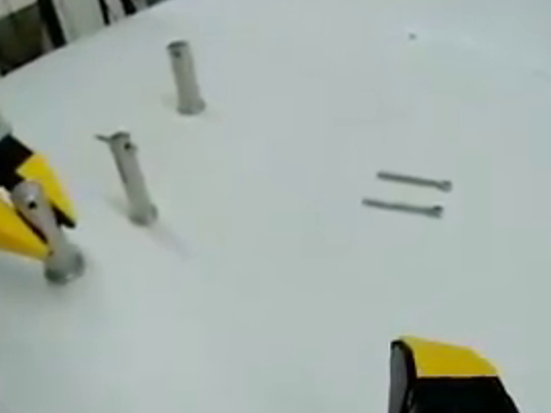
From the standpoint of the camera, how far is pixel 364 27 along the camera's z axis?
51.8 centimetres

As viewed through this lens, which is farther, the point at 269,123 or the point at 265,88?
the point at 265,88

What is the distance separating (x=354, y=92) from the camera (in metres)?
0.38

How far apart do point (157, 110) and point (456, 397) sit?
0.36 m

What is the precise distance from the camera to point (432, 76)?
0.40 metres

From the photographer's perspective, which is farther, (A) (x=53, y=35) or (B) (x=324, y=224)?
(A) (x=53, y=35)

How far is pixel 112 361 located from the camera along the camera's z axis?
0.19 m

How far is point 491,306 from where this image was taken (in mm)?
206

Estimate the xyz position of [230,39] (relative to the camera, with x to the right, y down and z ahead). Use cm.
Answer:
(-5.1, -21.1, 52.0)

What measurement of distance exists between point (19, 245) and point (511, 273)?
0.27m

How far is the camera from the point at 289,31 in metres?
0.53

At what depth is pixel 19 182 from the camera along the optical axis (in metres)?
0.21

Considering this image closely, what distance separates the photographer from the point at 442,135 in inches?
12.72

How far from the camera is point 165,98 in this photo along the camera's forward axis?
16.08 inches

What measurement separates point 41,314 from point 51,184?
7.7cm

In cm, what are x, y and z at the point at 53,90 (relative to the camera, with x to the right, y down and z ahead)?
(-26.4, -14.0, 45.9)

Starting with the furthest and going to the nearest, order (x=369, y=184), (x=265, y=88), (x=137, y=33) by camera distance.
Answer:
(x=137, y=33)
(x=265, y=88)
(x=369, y=184)

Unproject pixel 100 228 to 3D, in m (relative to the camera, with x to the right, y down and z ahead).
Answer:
(-0.114, 0.016, 0.268)

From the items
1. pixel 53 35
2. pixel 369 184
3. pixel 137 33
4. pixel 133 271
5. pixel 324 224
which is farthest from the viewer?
pixel 53 35

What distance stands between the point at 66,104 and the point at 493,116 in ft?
1.42

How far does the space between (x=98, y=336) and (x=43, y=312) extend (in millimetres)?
41

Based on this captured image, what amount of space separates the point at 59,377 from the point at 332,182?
0.671 ft
